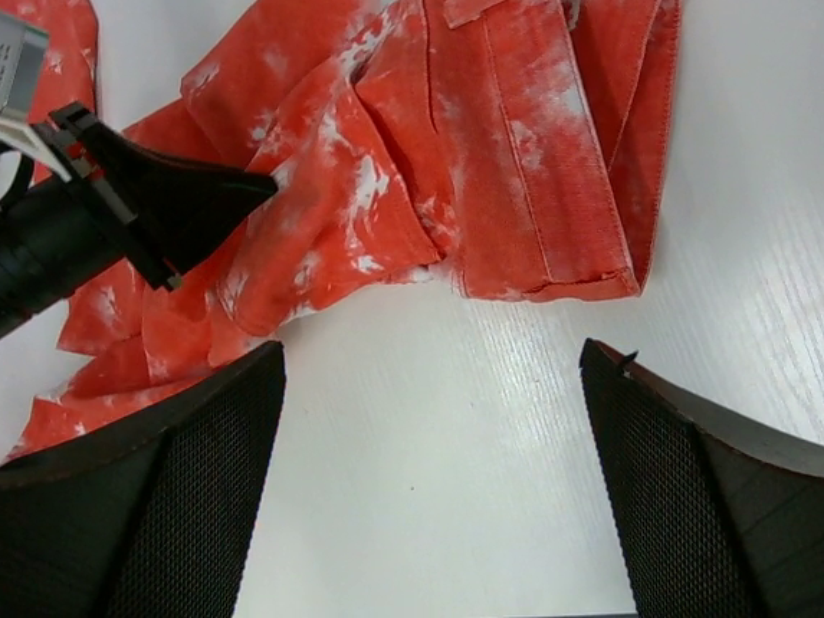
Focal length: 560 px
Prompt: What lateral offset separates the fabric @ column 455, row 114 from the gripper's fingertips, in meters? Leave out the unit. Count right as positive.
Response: 0.012

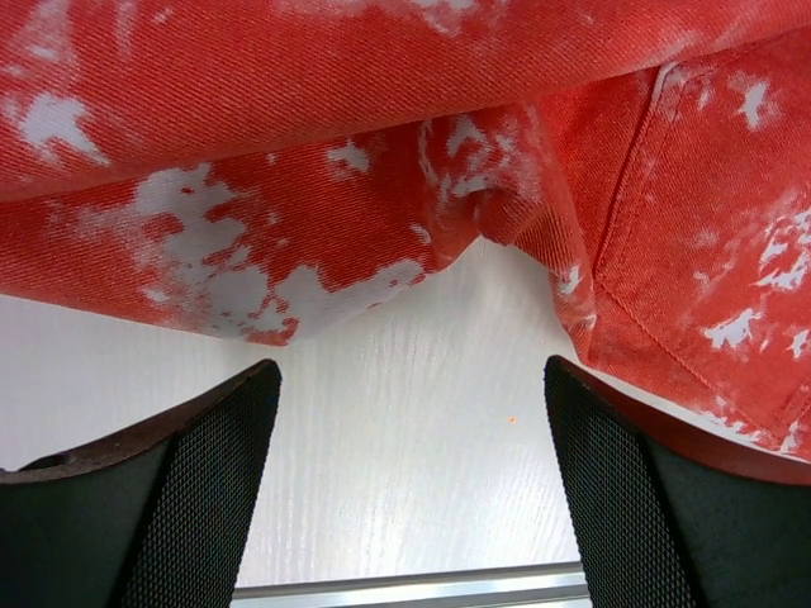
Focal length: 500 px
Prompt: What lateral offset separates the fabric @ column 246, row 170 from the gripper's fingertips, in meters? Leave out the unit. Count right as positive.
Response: -0.045

